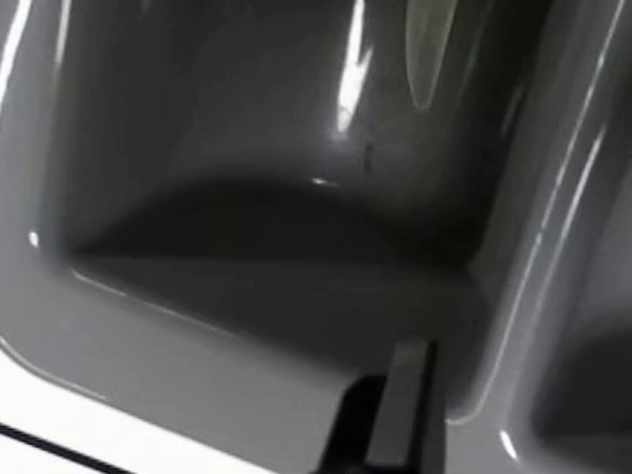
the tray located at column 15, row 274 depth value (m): 0.27
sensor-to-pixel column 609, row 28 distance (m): 0.20
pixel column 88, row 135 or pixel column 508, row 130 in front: pixel column 88, row 135
